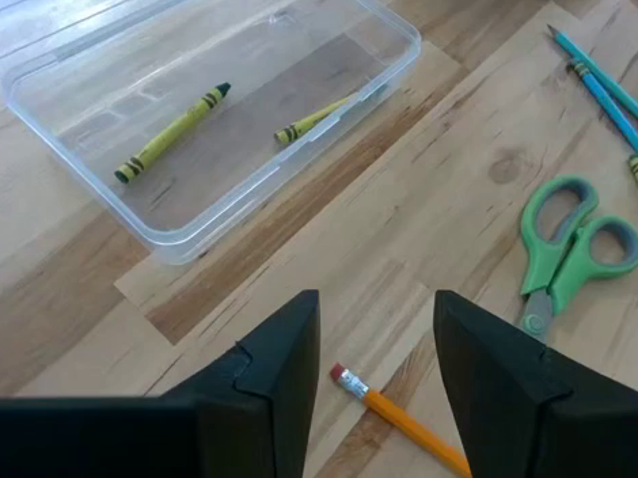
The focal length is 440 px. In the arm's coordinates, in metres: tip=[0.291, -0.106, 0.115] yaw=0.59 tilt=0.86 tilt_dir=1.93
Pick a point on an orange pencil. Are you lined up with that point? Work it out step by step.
Orange pencil: at (401, 423)
Where the gripper would land if lowered vertically: (303, 388)
Offset right in the image ~ 0.046 m
Offset up in the image ~ -0.015 m
Image right, in the arm's axes = (cos(yaw), sin(yaw)) = (cos(0.59), sin(0.59)) = (0.831, 0.556)
Image up, in the arm's axes = (-sin(yaw), cos(yaw)) = (-0.556, 0.831)
Move = offset right * image right + offset up * image up = 0.046 * (0.831, 0.556) + (-0.015) * (-0.556, 0.831) = (0.047, 0.013) m
New position = tip + move = (0.291, -0.106) + (0.047, 0.013) = (0.338, -0.093) m
Length of the move = sqrt(0.047**2 + 0.013**2) = 0.049 m
Lined up (within 0.02 m)? 0.049 >= 0.02, so no
